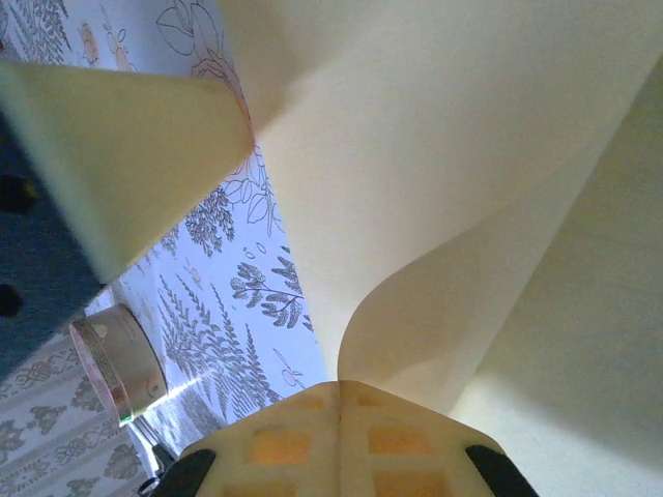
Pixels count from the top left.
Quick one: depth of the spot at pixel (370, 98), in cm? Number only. 8.9
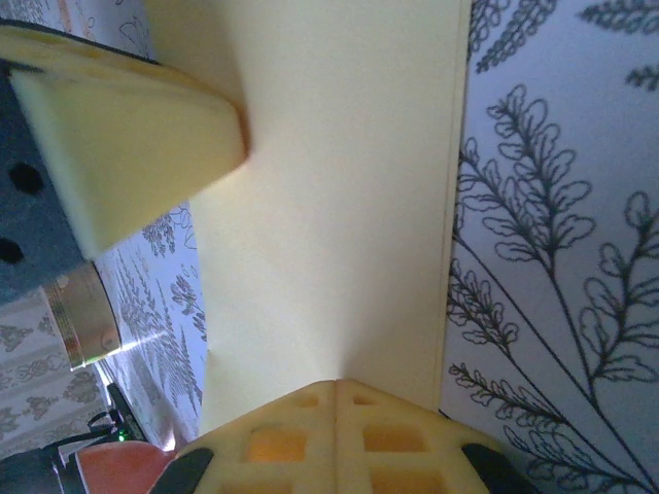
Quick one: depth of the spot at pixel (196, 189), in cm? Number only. 8.8
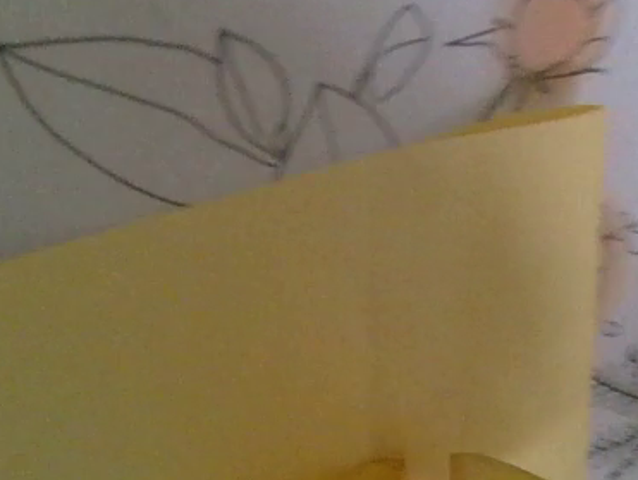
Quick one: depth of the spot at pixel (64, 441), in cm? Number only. 7.0
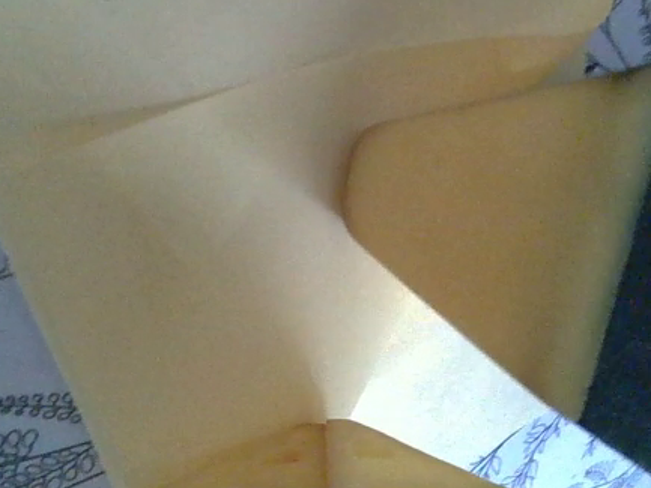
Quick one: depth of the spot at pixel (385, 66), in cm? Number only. 8.2
